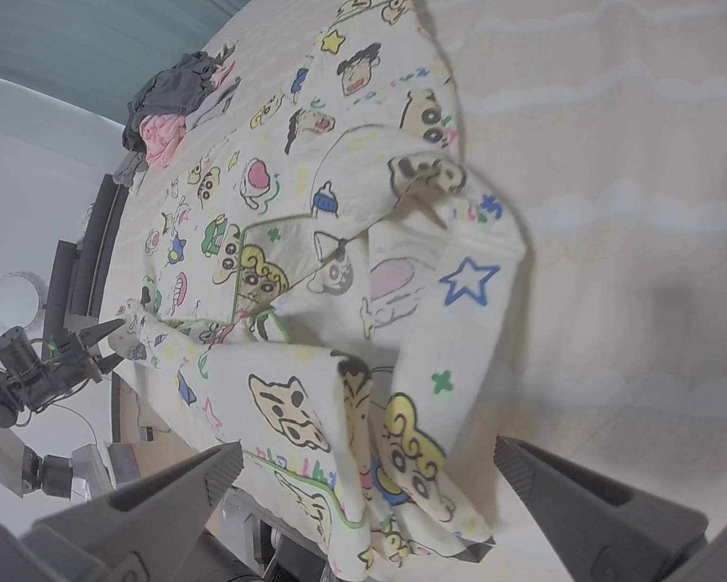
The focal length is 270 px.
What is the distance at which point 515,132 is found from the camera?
125mm

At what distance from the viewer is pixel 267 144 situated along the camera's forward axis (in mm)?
243

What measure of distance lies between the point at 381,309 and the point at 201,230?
0.272 m

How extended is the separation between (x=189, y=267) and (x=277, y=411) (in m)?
0.243

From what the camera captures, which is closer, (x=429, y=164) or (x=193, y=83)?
(x=429, y=164)

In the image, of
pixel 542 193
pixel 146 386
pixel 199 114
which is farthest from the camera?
pixel 199 114

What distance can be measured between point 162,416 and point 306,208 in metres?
0.371

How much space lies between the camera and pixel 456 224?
0.402ft

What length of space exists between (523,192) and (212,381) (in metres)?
0.195

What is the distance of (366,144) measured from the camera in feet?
0.448

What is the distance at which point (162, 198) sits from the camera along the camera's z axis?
18.80 inches

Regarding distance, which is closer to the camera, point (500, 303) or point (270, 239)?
point (500, 303)

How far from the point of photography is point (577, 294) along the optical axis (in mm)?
95

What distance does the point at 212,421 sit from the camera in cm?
14.6

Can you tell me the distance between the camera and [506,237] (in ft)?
0.358

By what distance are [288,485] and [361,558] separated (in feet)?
0.192

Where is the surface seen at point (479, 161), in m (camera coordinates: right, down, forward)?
(0.061, -0.069, 0.131)

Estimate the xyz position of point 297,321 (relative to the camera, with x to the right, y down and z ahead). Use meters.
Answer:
(-0.040, 0.018, 0.161)

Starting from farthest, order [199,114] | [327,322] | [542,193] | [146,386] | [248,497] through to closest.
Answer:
[199,114]
[146,386]
[248,497]
[327,322]
[542,193]

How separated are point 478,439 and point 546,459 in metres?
0.047

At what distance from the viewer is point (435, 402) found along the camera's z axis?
8.3 centimetres

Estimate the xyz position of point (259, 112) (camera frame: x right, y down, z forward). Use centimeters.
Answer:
(-11.4, -19.8, 25.9)
